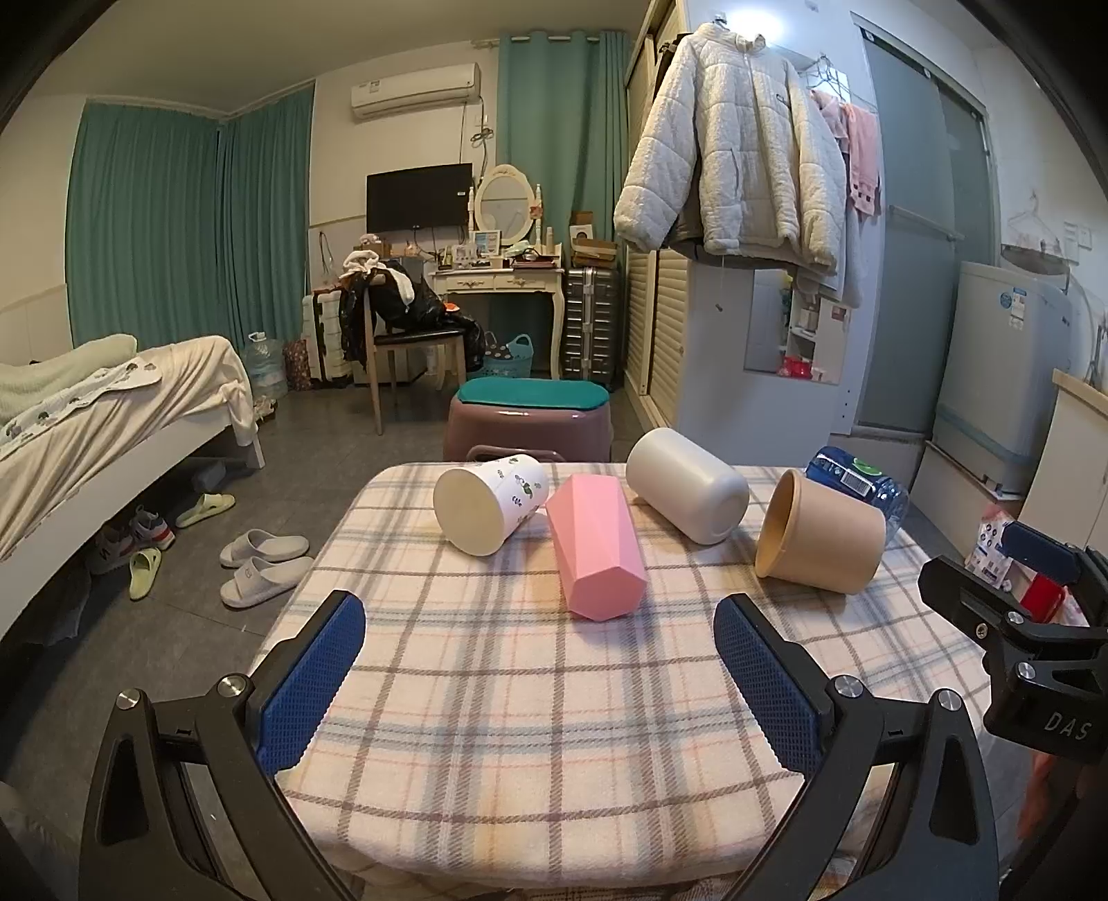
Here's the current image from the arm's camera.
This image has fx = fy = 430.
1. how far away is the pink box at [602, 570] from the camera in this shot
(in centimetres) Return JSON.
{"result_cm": 24.8}
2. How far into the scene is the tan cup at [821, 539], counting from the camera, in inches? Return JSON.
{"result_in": 9.8}
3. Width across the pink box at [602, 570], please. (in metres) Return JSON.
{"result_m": 0.055}
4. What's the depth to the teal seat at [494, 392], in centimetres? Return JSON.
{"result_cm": 85.6}
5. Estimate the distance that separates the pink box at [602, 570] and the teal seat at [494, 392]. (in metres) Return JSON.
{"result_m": 0.661}
